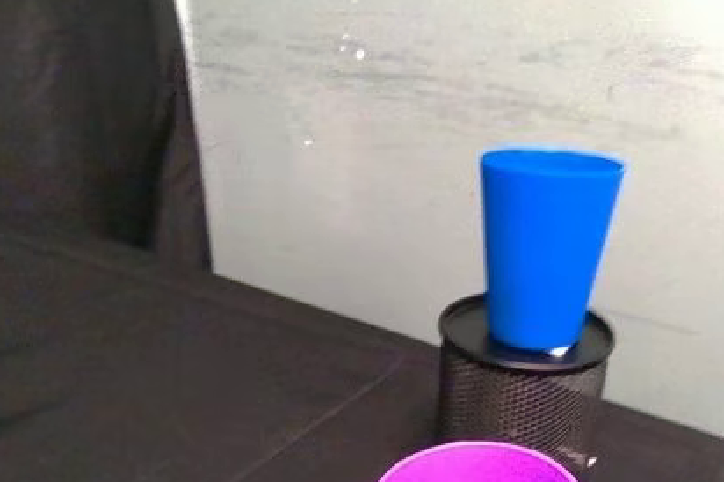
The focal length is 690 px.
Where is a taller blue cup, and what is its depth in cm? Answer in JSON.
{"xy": [545, 199], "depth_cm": 28.1}
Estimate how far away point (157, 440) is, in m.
0.400
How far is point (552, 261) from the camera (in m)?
0.294
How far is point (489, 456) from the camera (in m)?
0.165
